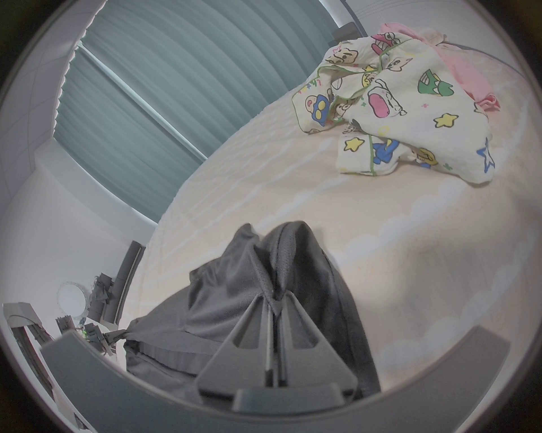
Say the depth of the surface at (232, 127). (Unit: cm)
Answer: 128.9
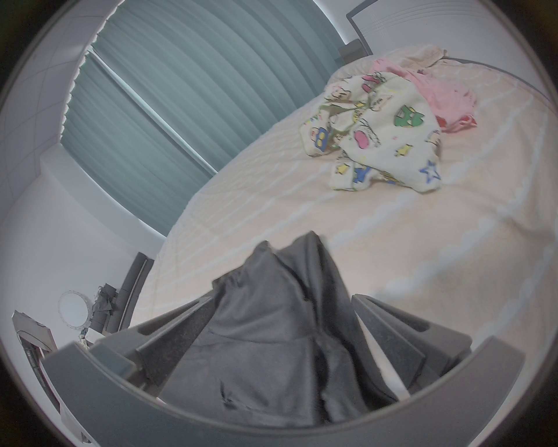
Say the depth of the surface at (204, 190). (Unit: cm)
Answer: 112.1
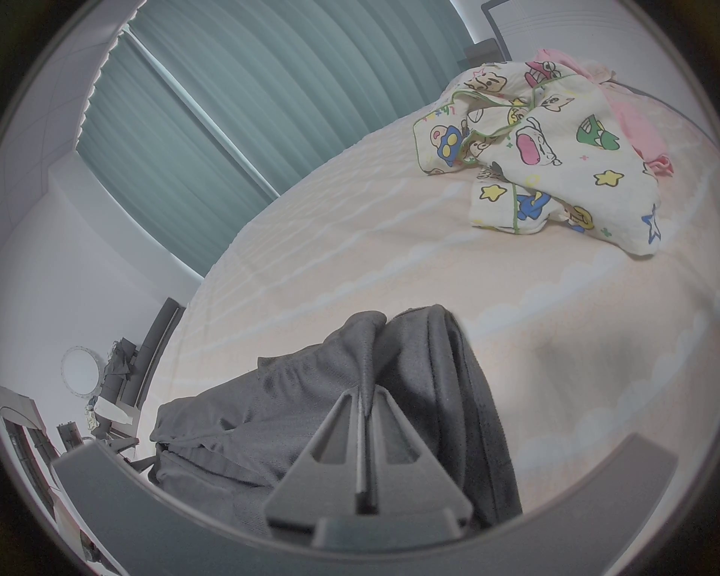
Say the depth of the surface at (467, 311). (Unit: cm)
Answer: 11.4
